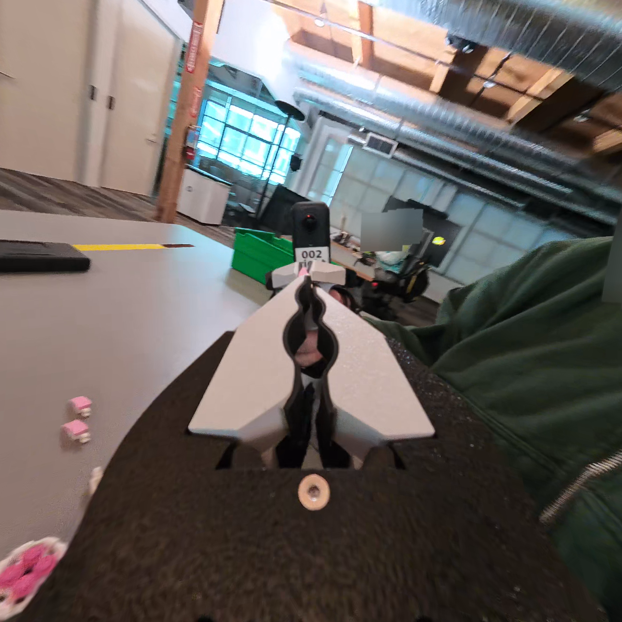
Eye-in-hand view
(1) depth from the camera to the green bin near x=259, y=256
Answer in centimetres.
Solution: I'd say 65.2 cm.
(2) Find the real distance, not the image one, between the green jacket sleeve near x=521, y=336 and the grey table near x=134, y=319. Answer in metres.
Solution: Roughly 0.451 m.
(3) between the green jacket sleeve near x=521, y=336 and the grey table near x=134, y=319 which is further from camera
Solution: The grey table is farther.
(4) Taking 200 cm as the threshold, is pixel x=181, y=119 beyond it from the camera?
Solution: yep
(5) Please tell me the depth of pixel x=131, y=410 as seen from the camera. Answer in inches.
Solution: Roughly 8.9 in.
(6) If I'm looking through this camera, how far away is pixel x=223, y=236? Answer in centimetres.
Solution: I'd say 413.2 cm.
